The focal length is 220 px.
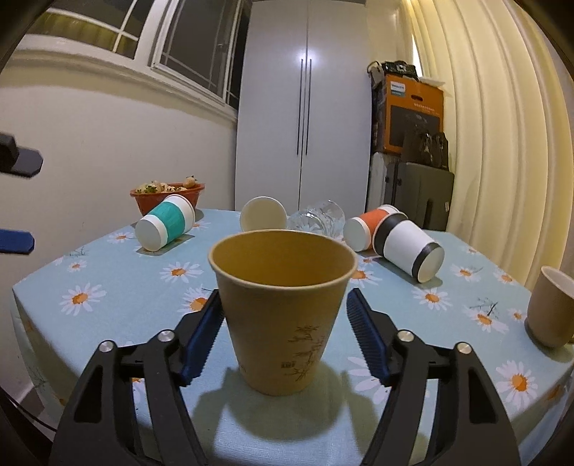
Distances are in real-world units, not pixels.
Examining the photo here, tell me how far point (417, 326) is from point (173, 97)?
1154 mm

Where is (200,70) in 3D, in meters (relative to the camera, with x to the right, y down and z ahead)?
(-0.506, -1.014, 0.966)

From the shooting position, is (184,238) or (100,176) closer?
(184,238)

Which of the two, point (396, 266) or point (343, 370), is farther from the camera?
point (396, 266)

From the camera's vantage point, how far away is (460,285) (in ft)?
0.760

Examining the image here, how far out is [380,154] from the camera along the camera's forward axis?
1.315m

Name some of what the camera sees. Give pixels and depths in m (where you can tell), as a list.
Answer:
- black-and-white cup (409, 249): 0.248 m
- beige mug (550, 308)
- teal-banded cup (165, 227): 0.294 m
- tan paper cup (283, 308): 0.077 m
- orange-banded cup (369, 227): 0.318 m
- clear glass (317, 218)

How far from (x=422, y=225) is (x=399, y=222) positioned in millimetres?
989

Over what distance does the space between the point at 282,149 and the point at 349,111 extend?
58.7 cm

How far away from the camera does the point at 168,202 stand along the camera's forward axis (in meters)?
0.326

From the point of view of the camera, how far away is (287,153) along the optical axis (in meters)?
1.552

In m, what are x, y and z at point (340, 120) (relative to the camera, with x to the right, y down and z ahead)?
(0.410, -0.861, 1.416)

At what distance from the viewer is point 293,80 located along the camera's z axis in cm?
136.1

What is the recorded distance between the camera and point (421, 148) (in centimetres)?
98.0

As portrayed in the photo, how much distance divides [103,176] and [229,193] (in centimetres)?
117.6

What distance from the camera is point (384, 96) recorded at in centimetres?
110.1

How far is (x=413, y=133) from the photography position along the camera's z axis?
1.004m

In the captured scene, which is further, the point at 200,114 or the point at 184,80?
the point at 200,114
